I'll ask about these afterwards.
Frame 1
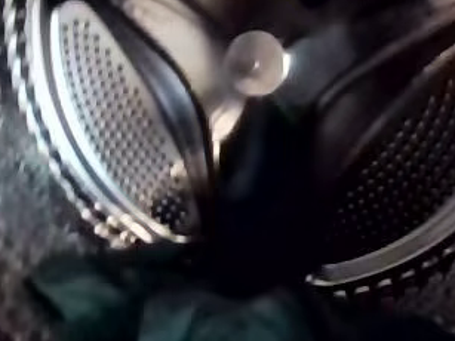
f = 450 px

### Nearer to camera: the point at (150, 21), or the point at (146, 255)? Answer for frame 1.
The point at (150, 21).

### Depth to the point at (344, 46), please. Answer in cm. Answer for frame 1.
Roughly 11.5cm.

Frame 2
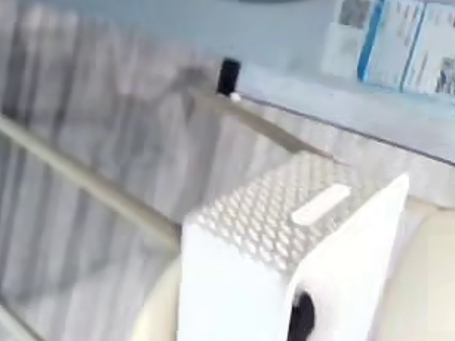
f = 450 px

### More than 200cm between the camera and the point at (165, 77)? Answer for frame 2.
No.

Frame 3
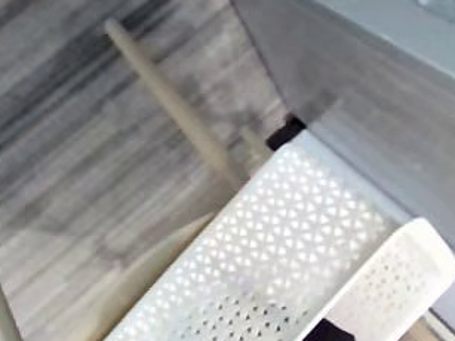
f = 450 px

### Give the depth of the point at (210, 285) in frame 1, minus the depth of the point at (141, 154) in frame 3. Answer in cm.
-80.6cm.

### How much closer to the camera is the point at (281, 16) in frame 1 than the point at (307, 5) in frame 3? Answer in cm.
43.0cm.

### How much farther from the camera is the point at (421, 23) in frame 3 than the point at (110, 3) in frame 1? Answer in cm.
30.4cm.

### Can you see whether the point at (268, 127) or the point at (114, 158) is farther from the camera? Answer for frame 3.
The point at (268, 127).

